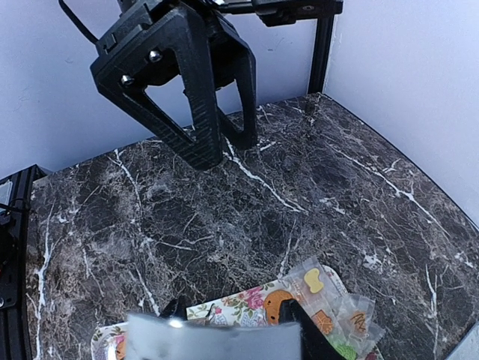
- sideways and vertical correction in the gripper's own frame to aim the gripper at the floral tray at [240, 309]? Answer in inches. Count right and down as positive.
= 0.3, 6.1
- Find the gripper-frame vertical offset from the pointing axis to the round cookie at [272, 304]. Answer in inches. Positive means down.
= 5.8
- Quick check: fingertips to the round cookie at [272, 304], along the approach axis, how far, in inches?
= 4.4
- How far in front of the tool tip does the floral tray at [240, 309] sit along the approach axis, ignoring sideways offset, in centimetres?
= 11.3
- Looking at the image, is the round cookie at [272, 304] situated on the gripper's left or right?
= right
